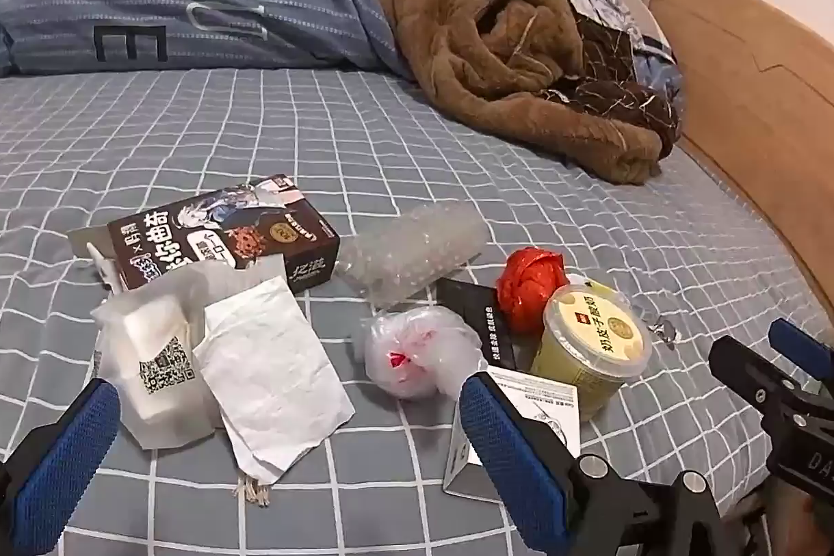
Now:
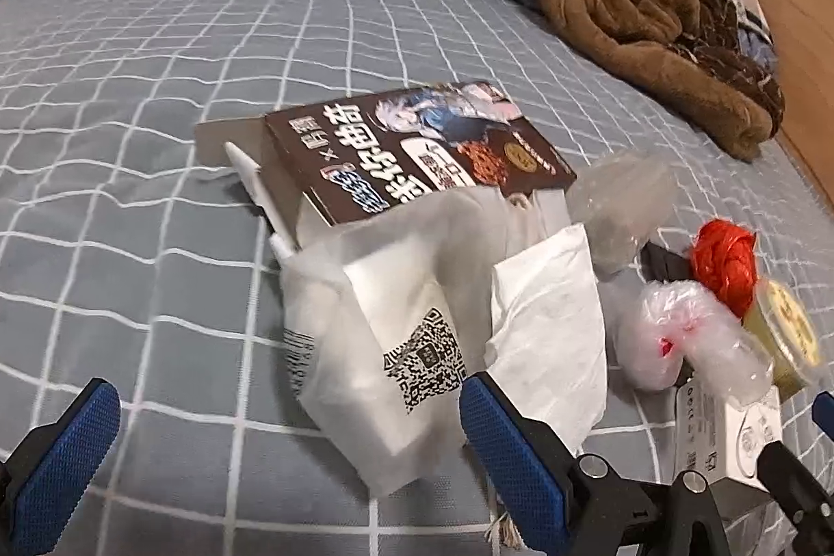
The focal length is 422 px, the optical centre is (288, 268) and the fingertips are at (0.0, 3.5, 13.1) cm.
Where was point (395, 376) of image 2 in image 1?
[141, 373]
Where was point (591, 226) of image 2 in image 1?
[365, 274]
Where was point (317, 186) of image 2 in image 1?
[125, 269]
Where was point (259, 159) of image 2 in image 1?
[111, 252]
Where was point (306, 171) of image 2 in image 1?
[122, 260]
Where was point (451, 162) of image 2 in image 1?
[219, 244]
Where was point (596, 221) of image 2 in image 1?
[368, 270]
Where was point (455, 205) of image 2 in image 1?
[190, 274]
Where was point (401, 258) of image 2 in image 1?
[159, 309]
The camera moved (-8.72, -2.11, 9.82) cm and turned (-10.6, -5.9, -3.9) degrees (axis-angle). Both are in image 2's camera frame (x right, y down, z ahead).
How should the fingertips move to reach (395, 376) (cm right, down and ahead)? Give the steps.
In image 1: (141, 373)
Lens distortion: too large to triangulate
Estimated depth ≈ 12.0 cm
Right of the camera ≈ 3.2 cm
Down from the camera ≈ 3.2 cm
From the fingertips = (right, down, depth) − fingertips = (3.2, 3.2, 12.0) − (0.0, 3.5, 13.1) = (3.2, -0.3, -1.1) cm
Between the fingers? maybe
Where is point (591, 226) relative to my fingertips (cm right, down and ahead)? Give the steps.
In image 1: (365, 274)
Lens distortion: too large to triangulate
Estimated depth ≈ 20.1 cm
Right of the camera ≈ 17.9 cm
Down from the camera ≈ -2.5 cm
From the fingertips = (right, down, depth) − fingertips = (17.9, -2.5, 20.1) − (0.0, 3.5, 13.1) = (17.9, -6.0, 7.0) cm
Between the fingers? no
